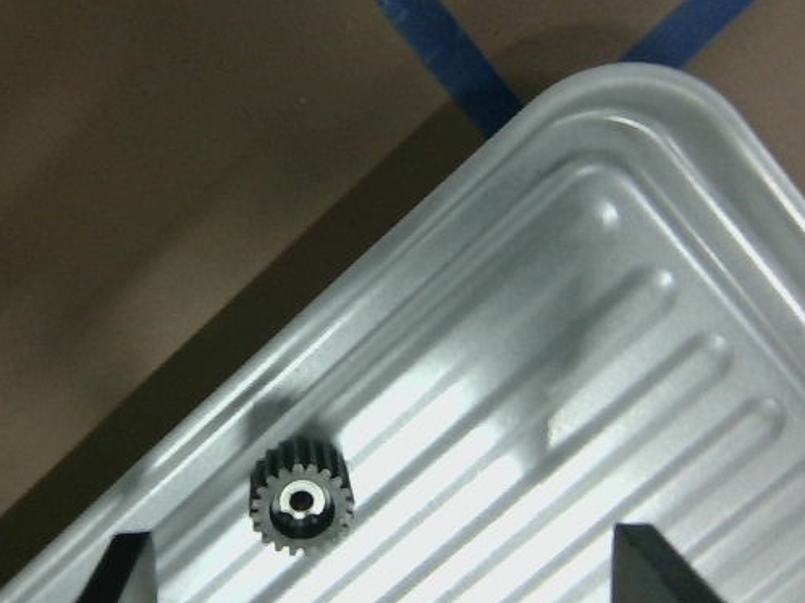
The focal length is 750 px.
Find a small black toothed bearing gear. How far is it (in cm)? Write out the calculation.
Pixel: (299, 501)
Opposite edges: (301, 437), (301, 550)
Size in pixels = 550 − 437 = 113 px
Real size ≈ 2.2 cm
Distance from the camera = focal length × real size ÷ size in pixels = 750 × 2.2 ÷ 113 = 14.6 cm
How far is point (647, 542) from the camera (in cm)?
13.5
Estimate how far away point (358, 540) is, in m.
0.167
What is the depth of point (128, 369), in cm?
15.9
